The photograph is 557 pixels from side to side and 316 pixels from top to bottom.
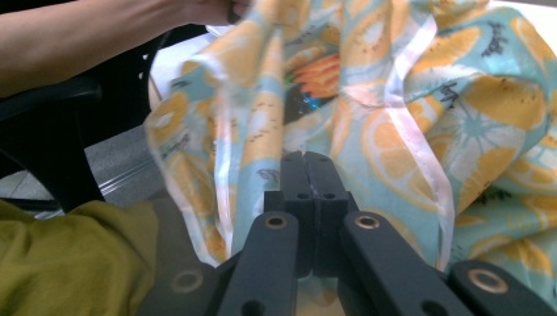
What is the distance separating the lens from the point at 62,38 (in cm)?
33.2

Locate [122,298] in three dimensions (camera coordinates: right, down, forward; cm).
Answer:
(-15.6, 14.1, 28.4)

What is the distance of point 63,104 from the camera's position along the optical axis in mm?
388

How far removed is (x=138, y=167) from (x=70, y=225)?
1176mm

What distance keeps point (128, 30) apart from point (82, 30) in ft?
0.166

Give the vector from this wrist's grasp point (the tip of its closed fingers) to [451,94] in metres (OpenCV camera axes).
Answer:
(0.062, -0.032, 0.003)

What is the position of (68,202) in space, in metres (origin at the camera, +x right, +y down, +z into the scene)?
(-0.360, 0.076, 0.488)

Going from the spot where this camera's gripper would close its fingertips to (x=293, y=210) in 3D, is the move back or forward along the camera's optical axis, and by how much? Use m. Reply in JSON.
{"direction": "back", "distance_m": 0.032}

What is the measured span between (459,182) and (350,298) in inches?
2.96

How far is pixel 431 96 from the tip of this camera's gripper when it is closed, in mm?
65

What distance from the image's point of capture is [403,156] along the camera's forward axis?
0.344 ft

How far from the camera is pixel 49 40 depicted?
0.330 m

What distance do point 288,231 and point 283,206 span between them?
0.052ft

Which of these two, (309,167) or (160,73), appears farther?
(160,73)

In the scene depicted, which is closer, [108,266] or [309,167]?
[309,167]

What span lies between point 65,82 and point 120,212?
0.197m

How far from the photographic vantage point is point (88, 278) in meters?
0.296

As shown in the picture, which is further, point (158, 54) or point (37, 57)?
point (158, 54)

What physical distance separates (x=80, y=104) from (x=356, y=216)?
458 millimetres

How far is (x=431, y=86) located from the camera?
12.2 cm

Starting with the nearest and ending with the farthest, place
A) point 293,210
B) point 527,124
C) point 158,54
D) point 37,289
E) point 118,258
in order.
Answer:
point 293,210 < point 527,124 < point 37,289 < point 118,258 < point 158,54

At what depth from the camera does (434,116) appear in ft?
0.383

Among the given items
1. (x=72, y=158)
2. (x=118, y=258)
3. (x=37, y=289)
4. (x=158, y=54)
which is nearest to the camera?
(x=37, y=289)

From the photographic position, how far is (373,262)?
5.6 centimetres

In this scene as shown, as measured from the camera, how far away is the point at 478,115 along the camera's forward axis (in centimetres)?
11.4

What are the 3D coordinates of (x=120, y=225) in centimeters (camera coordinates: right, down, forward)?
(-20.9, 9.0, 37.6)

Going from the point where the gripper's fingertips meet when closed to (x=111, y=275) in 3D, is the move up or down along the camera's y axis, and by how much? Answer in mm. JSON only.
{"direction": "down", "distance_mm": 120}
